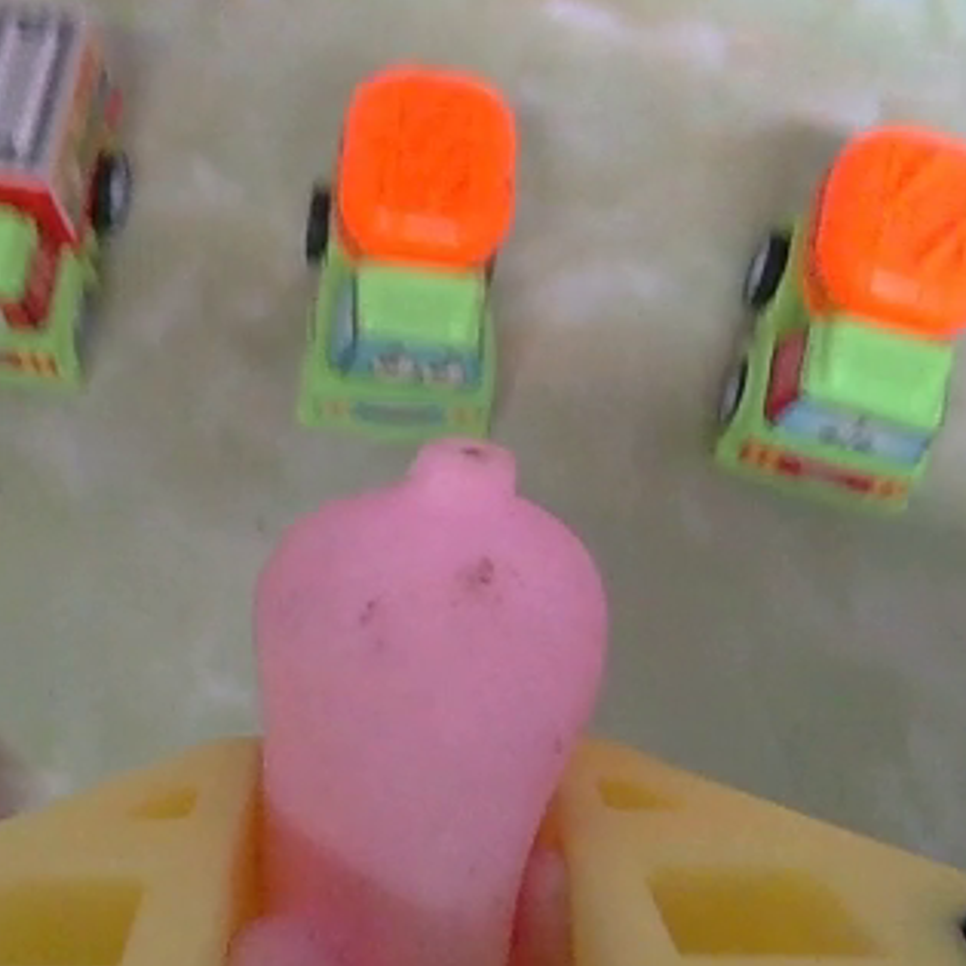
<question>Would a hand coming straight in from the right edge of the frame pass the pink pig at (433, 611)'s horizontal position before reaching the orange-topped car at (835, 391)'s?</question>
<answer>no</answer>
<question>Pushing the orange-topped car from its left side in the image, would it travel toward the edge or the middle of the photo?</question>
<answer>the edge</answer>
